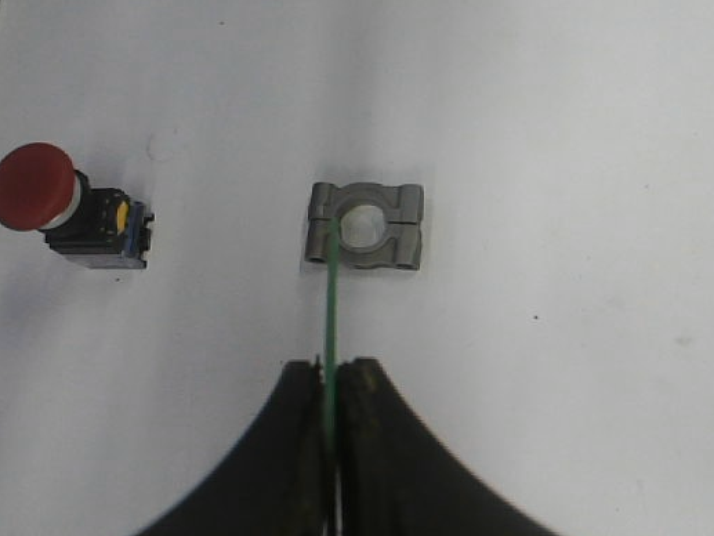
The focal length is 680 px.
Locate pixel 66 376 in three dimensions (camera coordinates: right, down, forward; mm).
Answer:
(-134, 50, 311)

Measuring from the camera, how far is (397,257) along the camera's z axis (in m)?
0.295

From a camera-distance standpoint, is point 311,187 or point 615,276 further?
point 311,187

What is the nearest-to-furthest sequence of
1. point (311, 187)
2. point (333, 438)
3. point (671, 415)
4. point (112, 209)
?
point (333, 438) < point (671, 415) < point (112, 209) < point (311, 187)

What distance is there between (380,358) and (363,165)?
0.092 meters

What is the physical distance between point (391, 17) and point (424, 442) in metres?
0.296

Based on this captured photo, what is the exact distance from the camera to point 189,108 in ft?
1.131

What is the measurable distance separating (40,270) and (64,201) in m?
0.082

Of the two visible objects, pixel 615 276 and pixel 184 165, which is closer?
pixel 615 276

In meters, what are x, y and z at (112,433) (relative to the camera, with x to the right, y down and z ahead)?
(-0.108, 0.073, 0.300)

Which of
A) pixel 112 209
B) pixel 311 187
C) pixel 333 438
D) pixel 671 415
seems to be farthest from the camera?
pixel 311 187

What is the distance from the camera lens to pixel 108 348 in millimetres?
312

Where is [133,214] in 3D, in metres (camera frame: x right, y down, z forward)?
(-0.102, -0.024, 0.306)

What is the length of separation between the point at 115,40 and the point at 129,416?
20.2 centimetres

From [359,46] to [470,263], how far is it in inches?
4.95

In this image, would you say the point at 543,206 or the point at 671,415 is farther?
the point at 543,206

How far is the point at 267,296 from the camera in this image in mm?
308

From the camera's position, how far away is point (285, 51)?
1.135 ft

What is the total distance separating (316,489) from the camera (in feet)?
0.247

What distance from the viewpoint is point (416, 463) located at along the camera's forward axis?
0.080 m

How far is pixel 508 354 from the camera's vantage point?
28.5 centimetres

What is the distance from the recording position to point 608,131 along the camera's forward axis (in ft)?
1.005

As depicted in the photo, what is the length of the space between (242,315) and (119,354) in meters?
0.060
